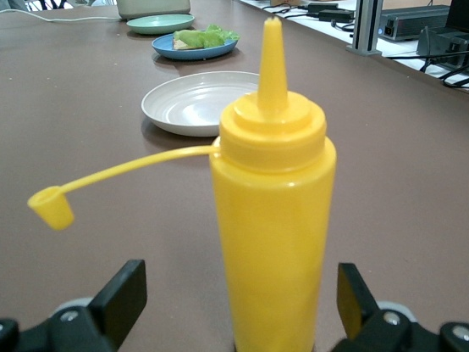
Relative to my fingertips, how far to the side is the bottle at pixel (273, 226) in inches? 0.5 inches to the right.
In the gripper's camera frame: up or down to point at the bottle at pixel (273, 226)? Up.
